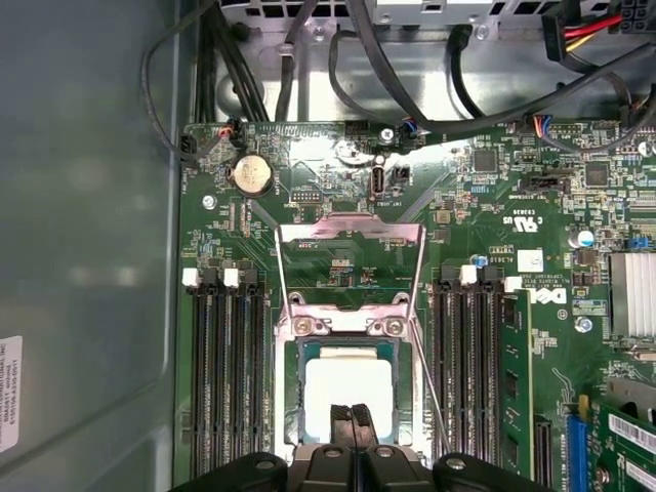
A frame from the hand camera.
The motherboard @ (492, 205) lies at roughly 21 cm from the camera.
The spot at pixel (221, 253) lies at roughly 21 cm from the camera.
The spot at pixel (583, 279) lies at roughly 21 cm from the camera.
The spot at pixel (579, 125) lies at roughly 21 cm from the camera.
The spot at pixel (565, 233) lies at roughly 21 cm from the camera.
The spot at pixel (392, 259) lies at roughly 21 cm from the camera.
